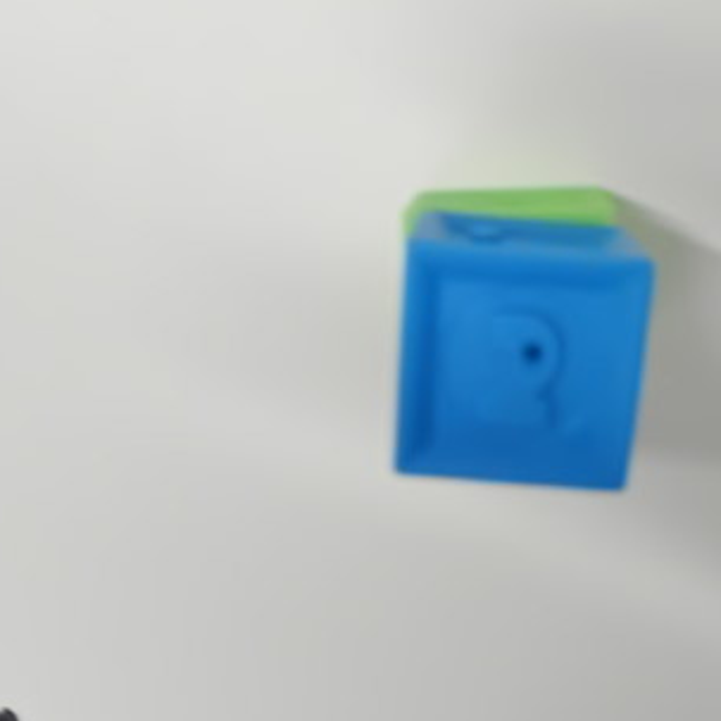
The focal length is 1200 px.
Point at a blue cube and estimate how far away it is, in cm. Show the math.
Position in the image: (524, 327)
Endpoints: (402, 340), (644, 360)
Size in pixels = sqrt((644 - 402)^2 + (360 - 340)^2) = 243 px
Actual size ≈ 5.3 cm
Distance = focal length * actual size / size in pixels = 1200 * 5.3 / 243 = 26.2 cm
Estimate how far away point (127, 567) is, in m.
0.388
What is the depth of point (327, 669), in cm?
39.9
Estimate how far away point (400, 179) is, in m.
0.353
